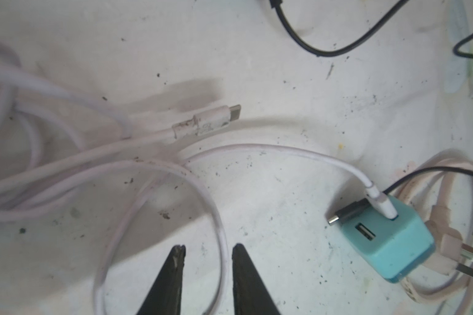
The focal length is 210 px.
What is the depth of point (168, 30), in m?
0.099
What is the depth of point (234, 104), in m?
0.115
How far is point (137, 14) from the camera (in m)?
0.094
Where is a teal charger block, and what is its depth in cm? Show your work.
Pixel: (395, 243)
Edges: (363, 257), (418, 216)
Size in pixels = √((418 − 363)² + (257 − 216)²) = 69 px
Actual size ≈ 4.1 cm
Depth = focal length × actual size ÷ size in pixels = 210 × 4.1 ÷ 69 = 12.5 cm
